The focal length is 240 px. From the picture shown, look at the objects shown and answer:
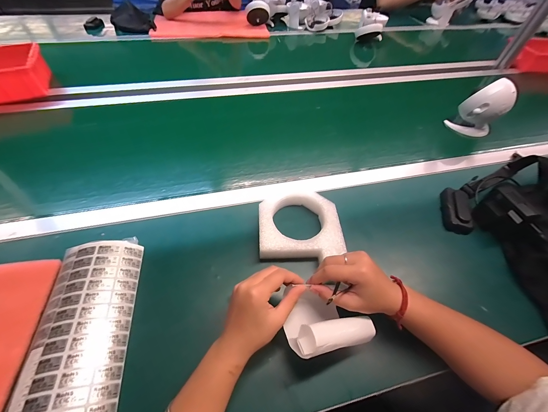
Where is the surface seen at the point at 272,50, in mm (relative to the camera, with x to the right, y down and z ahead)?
(-10, -843, 1272)

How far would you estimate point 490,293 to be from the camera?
0.404 m

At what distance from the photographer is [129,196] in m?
0.488

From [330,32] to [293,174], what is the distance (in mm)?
1075

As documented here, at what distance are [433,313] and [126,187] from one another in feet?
1.935

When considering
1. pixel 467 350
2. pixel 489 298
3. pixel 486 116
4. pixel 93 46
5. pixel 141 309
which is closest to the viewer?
pixel 467 350

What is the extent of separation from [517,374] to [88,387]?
20.23 inches

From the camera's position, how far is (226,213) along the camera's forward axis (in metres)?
0.472

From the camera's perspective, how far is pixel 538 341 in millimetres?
366

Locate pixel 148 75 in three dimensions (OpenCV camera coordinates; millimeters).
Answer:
(-653, -676, 1221)

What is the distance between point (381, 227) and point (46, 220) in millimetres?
658

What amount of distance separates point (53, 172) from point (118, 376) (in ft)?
3.102

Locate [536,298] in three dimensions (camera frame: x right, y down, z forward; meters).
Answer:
(0.432, 0.151, 0.387)

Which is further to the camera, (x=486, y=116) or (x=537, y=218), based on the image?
(x=486, y=116)

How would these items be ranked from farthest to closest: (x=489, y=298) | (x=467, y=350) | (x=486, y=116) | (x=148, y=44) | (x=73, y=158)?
(x=148, y=44) > (x=73, y=158) > (x=486, y=116) > (x=489, y=298) > (x=467, y=350)

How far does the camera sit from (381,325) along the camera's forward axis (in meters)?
0.365

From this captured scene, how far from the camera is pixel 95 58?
106.5cm

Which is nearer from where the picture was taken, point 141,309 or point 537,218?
point 141,309

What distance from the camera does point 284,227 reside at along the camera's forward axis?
0.466 metres

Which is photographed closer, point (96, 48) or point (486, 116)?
point (486, 116)

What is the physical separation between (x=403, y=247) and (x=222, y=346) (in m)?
0.383

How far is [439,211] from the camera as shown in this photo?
497mm

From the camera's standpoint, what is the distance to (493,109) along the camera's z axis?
622 mm
